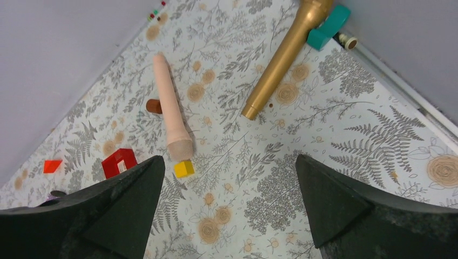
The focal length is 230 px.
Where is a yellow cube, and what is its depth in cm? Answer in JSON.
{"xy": [183, 167], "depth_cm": 43.1}
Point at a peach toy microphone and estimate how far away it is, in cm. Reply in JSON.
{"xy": [180, 150], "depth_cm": 42.6}
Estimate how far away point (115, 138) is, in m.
0.548
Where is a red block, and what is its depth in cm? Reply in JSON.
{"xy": [121, 161], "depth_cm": 51.1}
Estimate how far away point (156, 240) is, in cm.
46.4
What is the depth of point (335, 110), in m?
0.361
